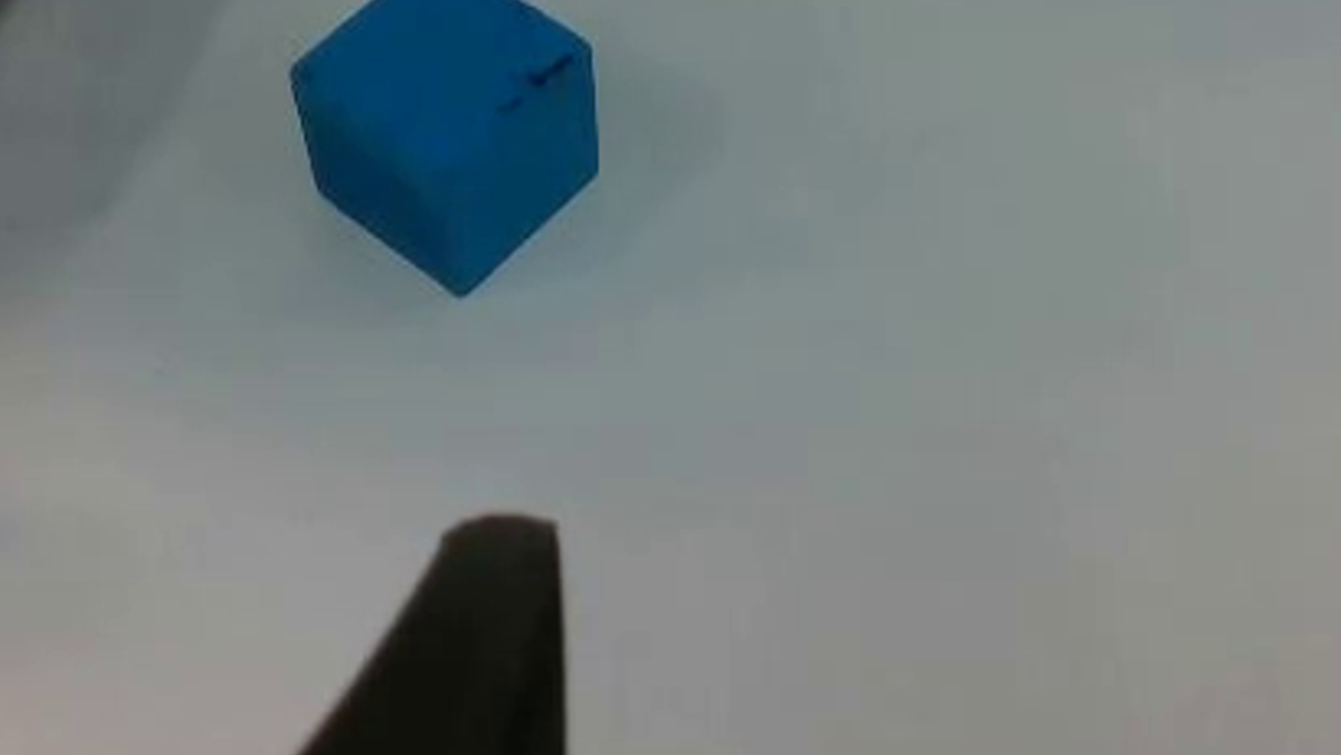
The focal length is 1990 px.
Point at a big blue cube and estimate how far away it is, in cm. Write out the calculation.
Position in the image: (449, 119)
Edges: (352, 16), (551, 215)
Size in pixels = √((551 - 352)² + (215 - 16)²) = 281 px
Real size ≈ 6.7 cm
Distance = focal length · real size / size in pixels = 1990 · 6.7 / 281 = 47.4 cm
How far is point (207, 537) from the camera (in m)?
0.429
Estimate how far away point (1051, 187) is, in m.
0.485
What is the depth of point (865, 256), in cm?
47.2
